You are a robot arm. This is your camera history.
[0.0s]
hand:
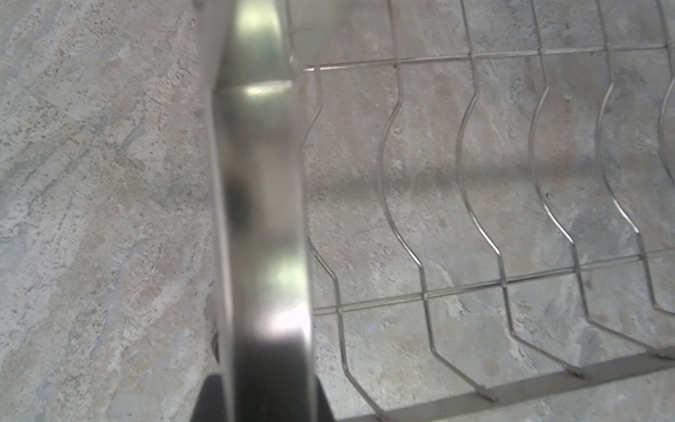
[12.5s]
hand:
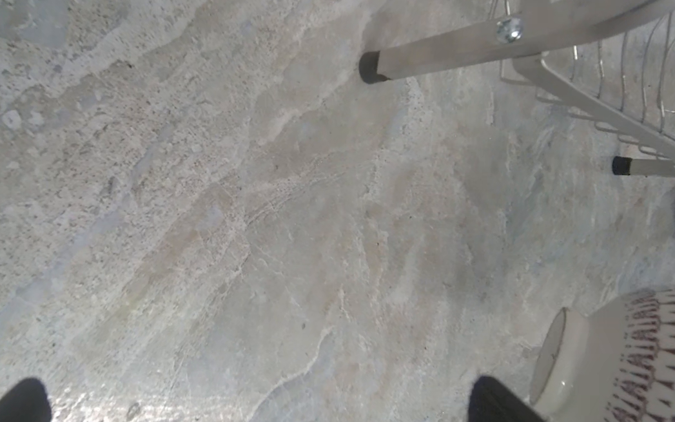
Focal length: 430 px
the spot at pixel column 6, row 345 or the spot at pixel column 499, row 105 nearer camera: the spot at pixel column 6, row 345
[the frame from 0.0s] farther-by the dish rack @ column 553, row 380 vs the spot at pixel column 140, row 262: 2.7 inches
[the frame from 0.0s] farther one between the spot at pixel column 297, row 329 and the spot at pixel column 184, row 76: the spot at pixel column 184, row 76
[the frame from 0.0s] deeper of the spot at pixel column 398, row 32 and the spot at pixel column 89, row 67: the spot at pixel column 398, row 32
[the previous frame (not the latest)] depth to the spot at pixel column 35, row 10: 6.7 inches
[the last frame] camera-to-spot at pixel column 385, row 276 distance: 10.6 inches
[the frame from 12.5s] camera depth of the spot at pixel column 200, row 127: 7.1 inches
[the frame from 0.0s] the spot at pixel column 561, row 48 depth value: 10.6 inches
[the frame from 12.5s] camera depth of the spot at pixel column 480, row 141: 12.2 inches
